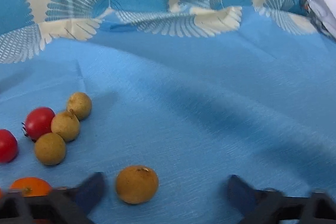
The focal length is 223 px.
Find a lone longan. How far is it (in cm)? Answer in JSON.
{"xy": [137, 184], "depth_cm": 13.0}
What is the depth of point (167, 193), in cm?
14.2
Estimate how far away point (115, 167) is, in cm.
15.8
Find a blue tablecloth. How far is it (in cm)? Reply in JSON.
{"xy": [228, 119], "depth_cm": 17.2}
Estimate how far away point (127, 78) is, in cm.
22.2
